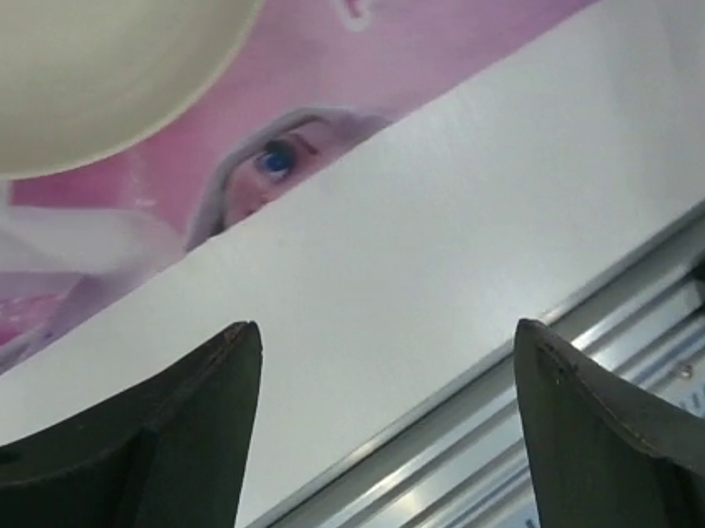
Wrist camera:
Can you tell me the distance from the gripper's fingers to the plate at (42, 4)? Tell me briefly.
Distance from the claw tips to the plate at (42, 4) is estimated at 6.9 inches.
